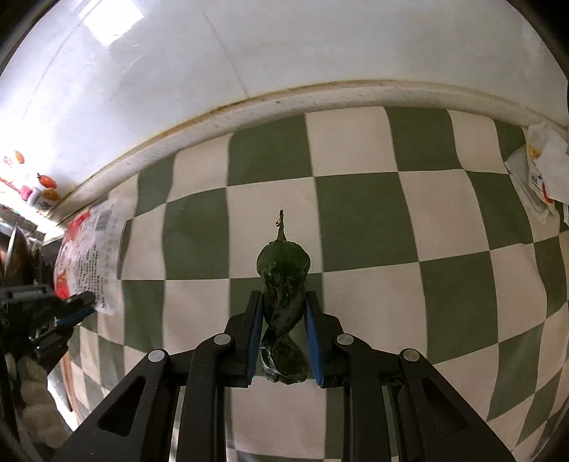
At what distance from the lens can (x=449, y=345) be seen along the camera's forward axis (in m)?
0.109

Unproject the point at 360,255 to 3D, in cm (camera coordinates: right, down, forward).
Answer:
(5.3, 1.1, 14.7)

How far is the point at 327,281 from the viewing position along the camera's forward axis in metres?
0.148

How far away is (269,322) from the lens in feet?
0.341

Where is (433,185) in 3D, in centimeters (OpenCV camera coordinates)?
(12.1, -4.4, 14.4)

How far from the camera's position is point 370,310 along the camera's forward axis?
0.135m

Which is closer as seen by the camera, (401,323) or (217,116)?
(401,323)

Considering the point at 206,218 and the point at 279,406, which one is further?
the point at 206,218

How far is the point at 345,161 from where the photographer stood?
16.6 centimetres

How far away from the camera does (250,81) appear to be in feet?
0.528

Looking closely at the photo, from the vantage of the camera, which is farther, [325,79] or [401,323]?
[325,79]

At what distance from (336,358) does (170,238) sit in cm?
18.3

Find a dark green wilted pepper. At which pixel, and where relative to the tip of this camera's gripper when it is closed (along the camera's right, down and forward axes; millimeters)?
[282, 269], offset (-2, -22, -23)

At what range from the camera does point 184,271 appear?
180 millimetres

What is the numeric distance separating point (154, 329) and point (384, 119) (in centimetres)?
29.6

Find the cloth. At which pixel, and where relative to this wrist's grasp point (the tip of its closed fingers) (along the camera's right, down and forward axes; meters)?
[391,231], offset (0.076, -0.042, 0.016)

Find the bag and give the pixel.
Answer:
(89, 252)

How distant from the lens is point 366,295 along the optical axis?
0.454 ft

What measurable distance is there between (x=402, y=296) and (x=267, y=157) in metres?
0.156

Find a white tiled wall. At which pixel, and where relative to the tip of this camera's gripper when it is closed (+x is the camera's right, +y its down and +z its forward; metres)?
(284, 53), offset (-0.001, -0.192, 0.004)

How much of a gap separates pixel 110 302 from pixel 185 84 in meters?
0.237

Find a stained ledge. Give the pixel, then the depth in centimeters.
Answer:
(248,103), 18.3 centimeters
